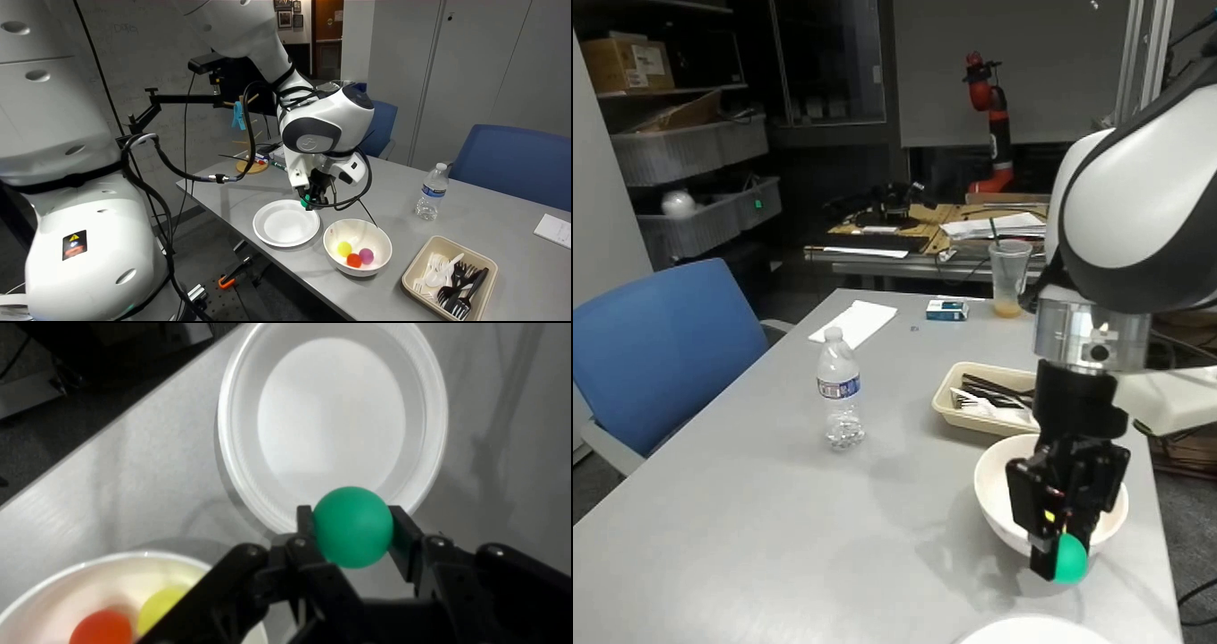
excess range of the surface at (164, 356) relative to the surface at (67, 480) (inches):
27.6
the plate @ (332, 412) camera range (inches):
12.1
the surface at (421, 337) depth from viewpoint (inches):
12.0
